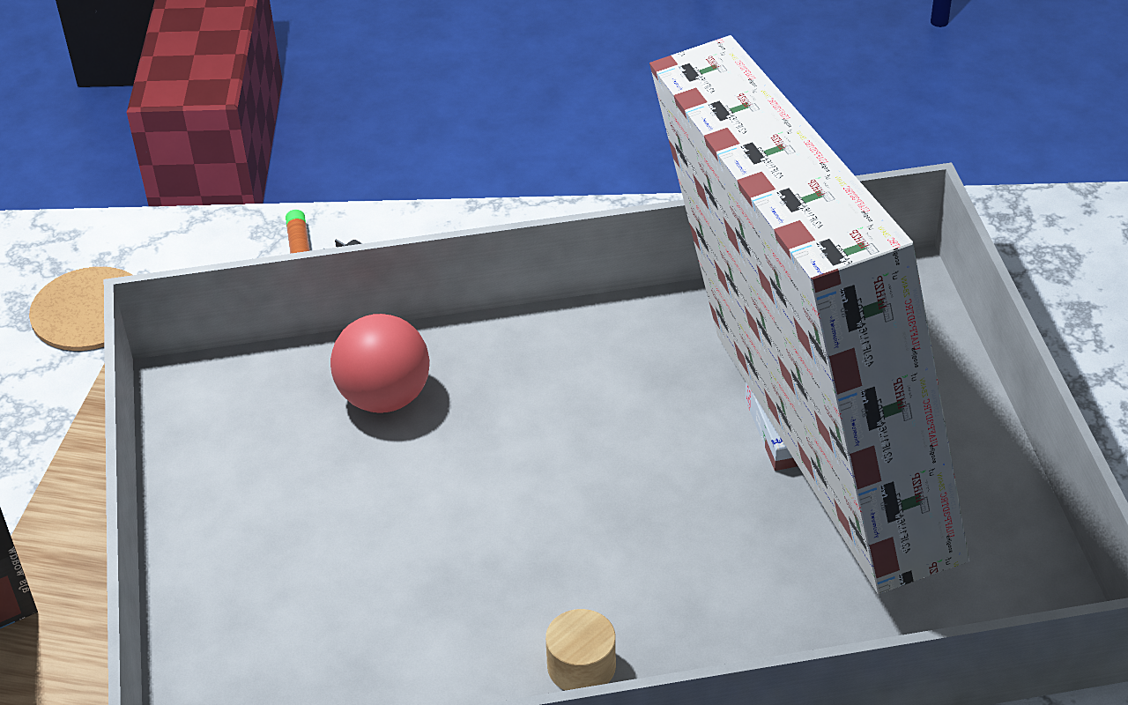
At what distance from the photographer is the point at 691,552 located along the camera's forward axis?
1.208m

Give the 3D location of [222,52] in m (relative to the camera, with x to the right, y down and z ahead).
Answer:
(-0.468, -0.412, 2.617)

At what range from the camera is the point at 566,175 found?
2746mm

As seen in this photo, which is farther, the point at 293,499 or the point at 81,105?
the point at 81,105

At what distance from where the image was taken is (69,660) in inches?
45.83

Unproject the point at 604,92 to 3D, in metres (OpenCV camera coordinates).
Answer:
(0.062, -0.394, 2.884)

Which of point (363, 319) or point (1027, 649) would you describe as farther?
point (363, 319)

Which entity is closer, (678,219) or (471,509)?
(471,509)

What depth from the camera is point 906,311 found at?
0.986 metres

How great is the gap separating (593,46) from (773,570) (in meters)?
1.878

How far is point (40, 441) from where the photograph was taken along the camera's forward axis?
1.297 metres

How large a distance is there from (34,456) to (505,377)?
1.059 feet

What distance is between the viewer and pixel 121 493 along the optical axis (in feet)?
3.868

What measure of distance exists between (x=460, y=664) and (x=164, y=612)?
0.191m

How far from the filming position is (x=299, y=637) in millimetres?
1168

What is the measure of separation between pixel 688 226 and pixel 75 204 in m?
1.592

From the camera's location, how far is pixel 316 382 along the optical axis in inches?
52.13
